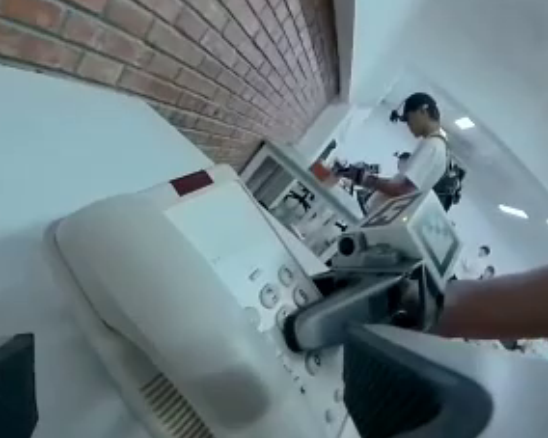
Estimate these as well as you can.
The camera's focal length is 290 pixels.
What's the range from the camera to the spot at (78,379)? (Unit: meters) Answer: Close to 0.146 meters.
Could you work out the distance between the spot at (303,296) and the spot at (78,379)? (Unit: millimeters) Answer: 166 millimeters
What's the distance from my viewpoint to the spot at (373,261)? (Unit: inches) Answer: It's about 10.1 inches away.
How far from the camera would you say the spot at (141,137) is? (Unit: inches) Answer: Maybe 18.0 inches.
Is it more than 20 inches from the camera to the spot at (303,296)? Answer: no
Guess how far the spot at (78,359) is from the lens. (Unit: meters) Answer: Somewhere near 0.157 meters.
